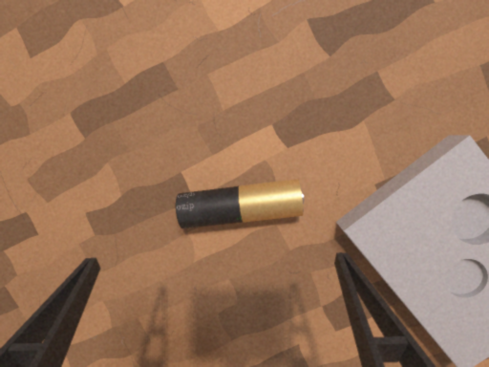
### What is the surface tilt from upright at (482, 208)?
About 90°.

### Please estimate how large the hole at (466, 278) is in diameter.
About 0.9 inches.

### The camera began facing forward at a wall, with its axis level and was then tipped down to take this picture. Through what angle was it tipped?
About 80°.

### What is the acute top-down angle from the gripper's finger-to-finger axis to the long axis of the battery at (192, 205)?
About 6°.

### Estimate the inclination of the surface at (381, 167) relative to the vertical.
About 90°.

